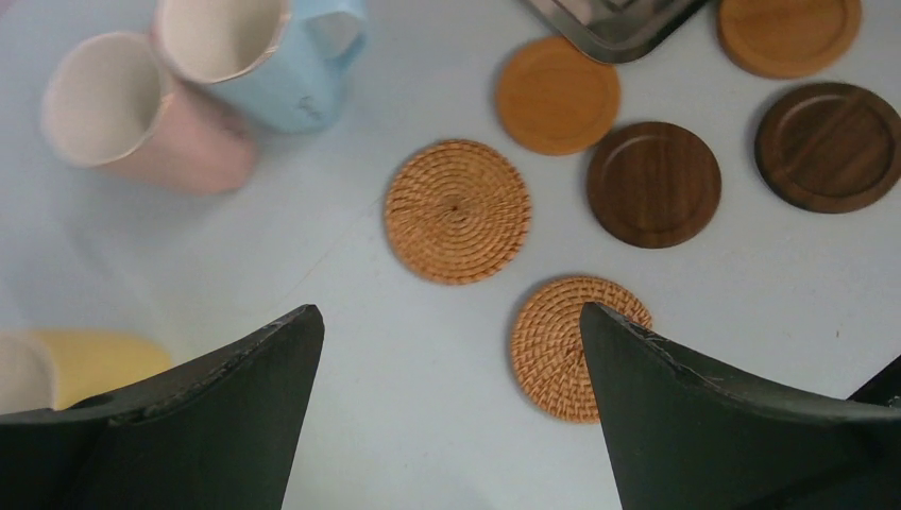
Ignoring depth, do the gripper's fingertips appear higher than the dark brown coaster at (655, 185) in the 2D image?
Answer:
No.
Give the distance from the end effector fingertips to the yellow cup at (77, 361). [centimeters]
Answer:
I estimate 26.4cm.
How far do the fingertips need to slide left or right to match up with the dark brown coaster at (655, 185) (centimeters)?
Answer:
I'd say 14.2cm to the right.
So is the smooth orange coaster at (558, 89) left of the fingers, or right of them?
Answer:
Right for the smooth orange coaster at (558, 89).
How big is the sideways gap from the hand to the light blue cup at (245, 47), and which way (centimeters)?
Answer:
That's 13.6cm to the left.
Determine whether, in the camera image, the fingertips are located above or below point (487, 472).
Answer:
In the camera image, the fingertips are above point (487, 472).
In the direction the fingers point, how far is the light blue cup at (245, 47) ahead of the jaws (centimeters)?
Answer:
About 21.9cm, forward only.
